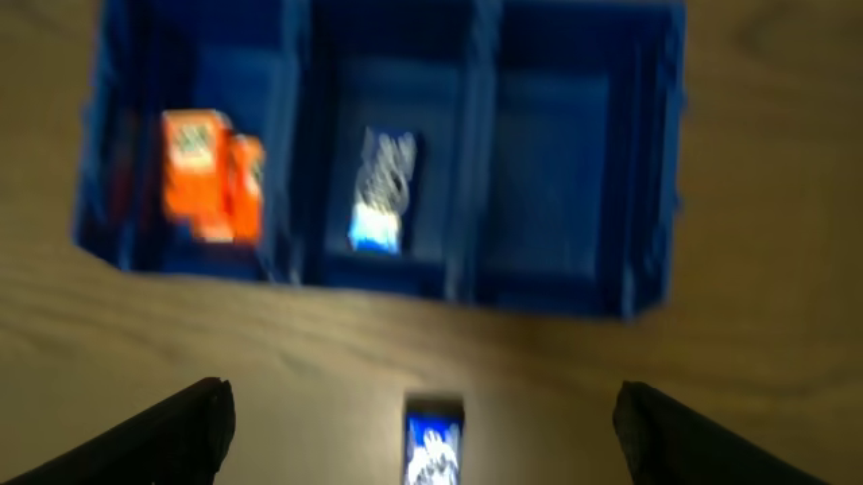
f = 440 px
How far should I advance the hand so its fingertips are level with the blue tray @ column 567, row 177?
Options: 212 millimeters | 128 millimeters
212 millimeters
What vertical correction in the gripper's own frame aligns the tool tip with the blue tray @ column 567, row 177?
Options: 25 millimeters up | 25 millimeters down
25 millimeters down
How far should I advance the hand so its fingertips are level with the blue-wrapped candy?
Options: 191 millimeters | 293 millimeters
191 millimeters
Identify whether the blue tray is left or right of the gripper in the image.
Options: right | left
right
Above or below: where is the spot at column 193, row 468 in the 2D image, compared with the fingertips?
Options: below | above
below
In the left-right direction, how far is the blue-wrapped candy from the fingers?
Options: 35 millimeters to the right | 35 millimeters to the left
35 millimeters to the left
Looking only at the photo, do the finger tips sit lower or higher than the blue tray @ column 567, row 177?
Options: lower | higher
lower
